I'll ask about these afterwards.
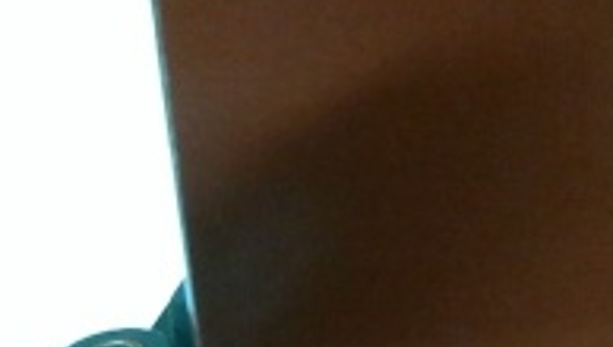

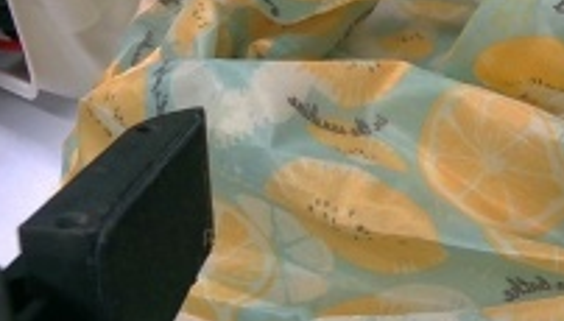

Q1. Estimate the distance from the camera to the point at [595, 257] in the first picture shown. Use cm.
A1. 4.9 cm from the camera.

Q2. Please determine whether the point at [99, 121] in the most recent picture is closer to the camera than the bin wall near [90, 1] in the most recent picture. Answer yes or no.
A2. Yes.

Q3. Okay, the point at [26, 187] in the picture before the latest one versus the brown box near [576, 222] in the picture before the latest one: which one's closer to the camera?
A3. That would be the brown box near [576, 222] in the picture before the latest one.

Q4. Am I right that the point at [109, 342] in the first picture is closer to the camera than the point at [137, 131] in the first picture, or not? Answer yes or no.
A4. Yes.

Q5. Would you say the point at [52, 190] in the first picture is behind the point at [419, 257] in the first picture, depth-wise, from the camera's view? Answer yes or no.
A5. Yes.

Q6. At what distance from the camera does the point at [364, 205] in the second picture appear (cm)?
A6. 14.8 cm from the camera.

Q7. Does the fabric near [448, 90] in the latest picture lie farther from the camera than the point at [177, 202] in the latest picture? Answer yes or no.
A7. Yes.

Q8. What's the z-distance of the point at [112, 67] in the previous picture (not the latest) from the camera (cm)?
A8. That's 26.6 cm.

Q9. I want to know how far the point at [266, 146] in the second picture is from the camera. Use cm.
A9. It's roughly 16.0 cm from the lens.

